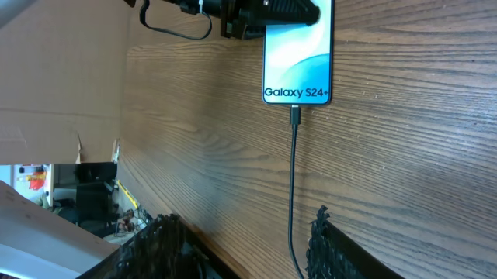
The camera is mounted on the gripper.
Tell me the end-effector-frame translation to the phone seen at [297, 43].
Right: 59 millimeters / up: 50 millimeters / forward: 242 millimeters.

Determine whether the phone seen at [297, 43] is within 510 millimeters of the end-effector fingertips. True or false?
True.

